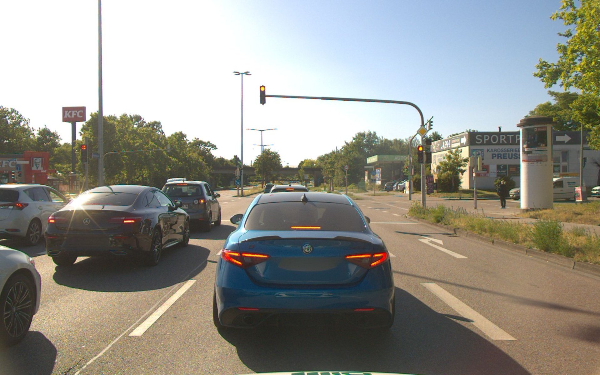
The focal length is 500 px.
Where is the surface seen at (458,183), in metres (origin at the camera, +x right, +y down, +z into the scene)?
(16.64, -0.09, 54.64)

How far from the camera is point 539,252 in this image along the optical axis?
11.4 m

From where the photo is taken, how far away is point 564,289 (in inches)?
305

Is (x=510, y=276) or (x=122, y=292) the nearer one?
(x=122, y=292)

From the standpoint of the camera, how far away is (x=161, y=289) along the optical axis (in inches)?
288

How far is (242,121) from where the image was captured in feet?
202

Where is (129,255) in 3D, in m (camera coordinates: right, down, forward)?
(-2.97, 1.16, 8.56)

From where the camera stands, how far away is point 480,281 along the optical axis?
8214mm

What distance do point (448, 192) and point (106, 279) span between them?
49.0m

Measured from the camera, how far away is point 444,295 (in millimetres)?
7145

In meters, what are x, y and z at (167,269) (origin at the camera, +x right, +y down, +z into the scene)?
(-2.47, 1.45, 9.03)

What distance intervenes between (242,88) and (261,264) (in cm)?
5861

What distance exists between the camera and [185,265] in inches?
375

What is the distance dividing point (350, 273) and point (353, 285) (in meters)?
0.10

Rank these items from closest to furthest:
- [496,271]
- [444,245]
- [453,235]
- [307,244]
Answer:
1. [307,244]
2. [496,271]
3. [444,245]
4. [453,235]

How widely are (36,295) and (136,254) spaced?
3.54 m

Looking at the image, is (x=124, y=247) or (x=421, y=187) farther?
(x=421, y=187)

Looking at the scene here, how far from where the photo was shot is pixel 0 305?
4.43 meters

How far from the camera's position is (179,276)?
8.33 m

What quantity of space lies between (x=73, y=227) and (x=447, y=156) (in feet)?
159

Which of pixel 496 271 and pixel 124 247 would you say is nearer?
pixel 124 247

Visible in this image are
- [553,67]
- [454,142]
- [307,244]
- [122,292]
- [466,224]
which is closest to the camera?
[307,244]

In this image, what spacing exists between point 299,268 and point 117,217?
4.90m
